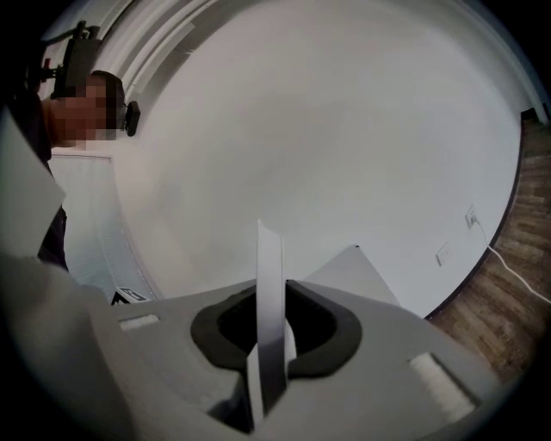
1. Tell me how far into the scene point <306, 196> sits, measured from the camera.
17.1in
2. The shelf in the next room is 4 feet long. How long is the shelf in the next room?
4 feet
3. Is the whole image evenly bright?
No, the corners are dark while the middle is brighter.
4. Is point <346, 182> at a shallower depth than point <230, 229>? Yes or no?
yes
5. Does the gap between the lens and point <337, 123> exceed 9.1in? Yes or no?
yes
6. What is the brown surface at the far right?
Wood-look floor
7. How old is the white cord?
The photo can't show how old the cord is.
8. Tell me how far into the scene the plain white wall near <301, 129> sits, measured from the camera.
15.6in
